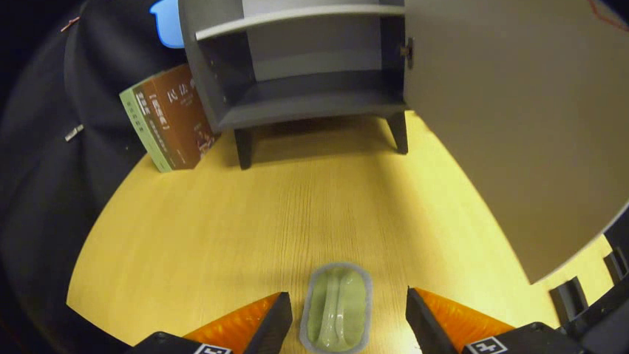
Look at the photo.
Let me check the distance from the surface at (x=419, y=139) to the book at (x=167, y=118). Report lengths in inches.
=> 20.8 inches
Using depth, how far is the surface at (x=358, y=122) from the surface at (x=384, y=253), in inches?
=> 14.8 inches
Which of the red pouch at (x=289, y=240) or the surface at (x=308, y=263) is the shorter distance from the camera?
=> I don't see the red pouch anywhere in the frame.
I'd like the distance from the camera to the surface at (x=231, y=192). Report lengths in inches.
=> 17.1 inches
